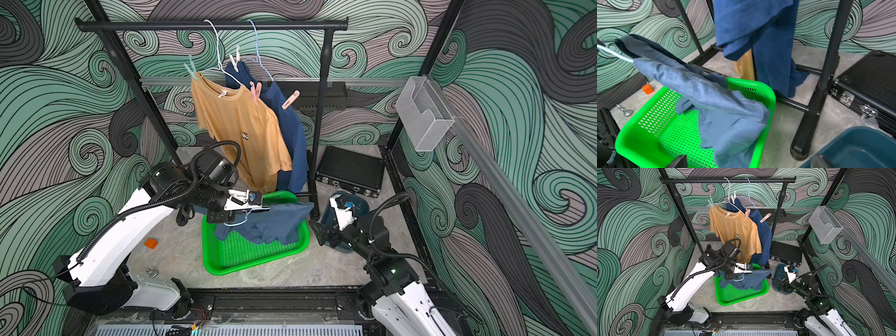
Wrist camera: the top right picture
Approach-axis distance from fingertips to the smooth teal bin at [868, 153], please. 5.3 inches.
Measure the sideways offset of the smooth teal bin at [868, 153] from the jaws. Right 10.5 inches.
